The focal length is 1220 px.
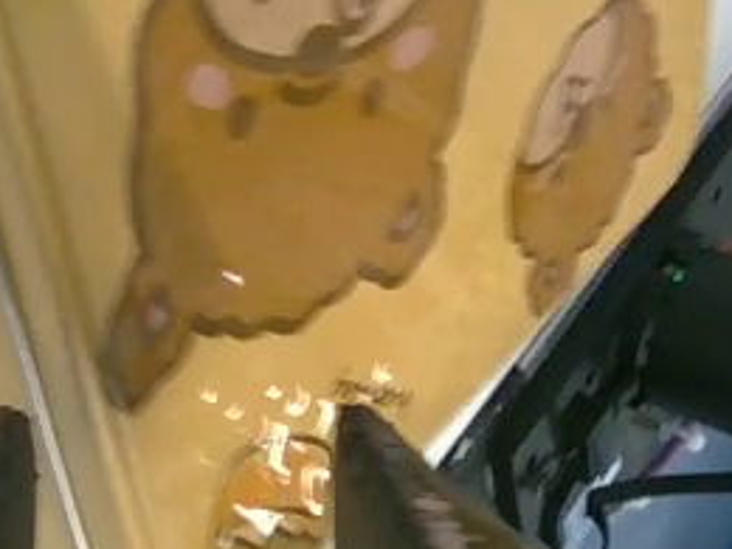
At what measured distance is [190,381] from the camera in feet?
0.52

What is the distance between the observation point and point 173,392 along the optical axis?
0.511 ft

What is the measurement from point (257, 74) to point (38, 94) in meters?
0.04

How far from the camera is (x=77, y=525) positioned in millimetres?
157

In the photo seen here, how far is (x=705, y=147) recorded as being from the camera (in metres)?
0.48

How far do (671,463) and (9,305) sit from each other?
1.467ft

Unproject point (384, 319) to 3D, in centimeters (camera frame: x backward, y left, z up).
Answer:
(-19.8, -0.2, -0.7)

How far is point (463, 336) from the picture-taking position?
22.3cm

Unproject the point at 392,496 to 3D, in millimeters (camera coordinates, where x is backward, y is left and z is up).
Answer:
(-110, -2, -20)

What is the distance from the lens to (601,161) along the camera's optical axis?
9.90 inches

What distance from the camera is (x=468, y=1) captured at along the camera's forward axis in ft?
0.63

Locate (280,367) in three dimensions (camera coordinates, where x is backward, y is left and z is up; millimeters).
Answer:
(-175, 13, -13)

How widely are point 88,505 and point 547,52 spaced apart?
4.58 inches

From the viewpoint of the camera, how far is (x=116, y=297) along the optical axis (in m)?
0.14

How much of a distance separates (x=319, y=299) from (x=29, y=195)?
6.3cm

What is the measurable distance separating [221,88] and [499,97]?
75 mm

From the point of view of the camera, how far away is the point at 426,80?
189 millimetres

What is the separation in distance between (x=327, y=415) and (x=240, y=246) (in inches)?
1.59
